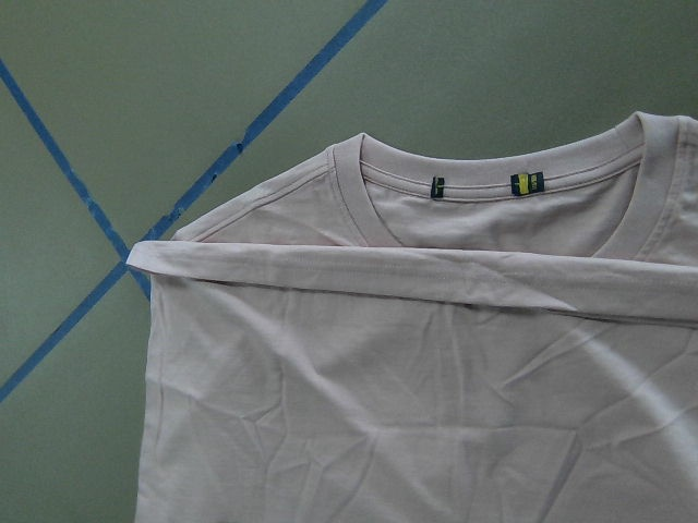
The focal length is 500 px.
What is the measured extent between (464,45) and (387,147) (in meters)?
0.074

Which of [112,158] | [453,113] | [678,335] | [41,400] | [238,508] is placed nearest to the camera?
[678,335]

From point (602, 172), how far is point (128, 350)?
0.347 m

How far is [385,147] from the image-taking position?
1.027 ft

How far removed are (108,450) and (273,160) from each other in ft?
0.859

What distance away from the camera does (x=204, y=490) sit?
360 millimetres

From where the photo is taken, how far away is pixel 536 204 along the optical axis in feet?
0.935

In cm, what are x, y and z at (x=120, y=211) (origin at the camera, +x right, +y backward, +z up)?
(-17.7, -38.7, 3.7)

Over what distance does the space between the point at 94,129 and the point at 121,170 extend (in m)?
0.044

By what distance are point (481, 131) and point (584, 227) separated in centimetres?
7.9

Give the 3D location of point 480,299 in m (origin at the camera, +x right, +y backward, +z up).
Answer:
(0.076, -0.296, -0.023)

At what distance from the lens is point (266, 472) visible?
344 mm

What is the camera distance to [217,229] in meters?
0.357

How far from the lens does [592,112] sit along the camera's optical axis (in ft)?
0.901

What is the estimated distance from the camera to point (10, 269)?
0.429 meters

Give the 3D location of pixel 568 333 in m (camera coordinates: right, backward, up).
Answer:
(0.121, -0.279, -0.041)

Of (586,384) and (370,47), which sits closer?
(586,384)

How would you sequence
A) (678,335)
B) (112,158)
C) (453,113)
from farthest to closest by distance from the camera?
(112,158)
(453,113)
(678,335)

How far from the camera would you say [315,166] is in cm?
32.9

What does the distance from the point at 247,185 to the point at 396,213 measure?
10.8cm

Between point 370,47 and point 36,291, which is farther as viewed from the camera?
point 36,291

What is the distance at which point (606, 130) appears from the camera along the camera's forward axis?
27.2cm

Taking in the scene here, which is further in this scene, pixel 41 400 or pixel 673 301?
pixel 41 400
